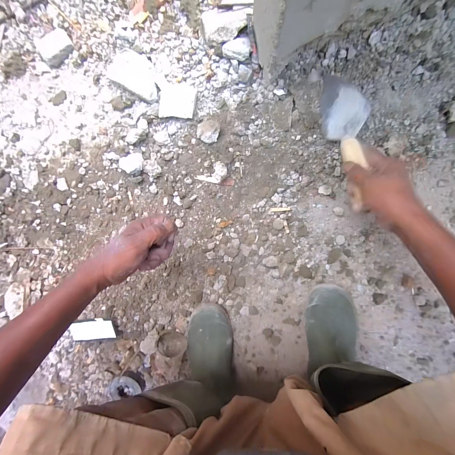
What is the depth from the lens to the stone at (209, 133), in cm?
49.1
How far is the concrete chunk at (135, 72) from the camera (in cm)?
50.1
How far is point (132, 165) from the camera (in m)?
0.508
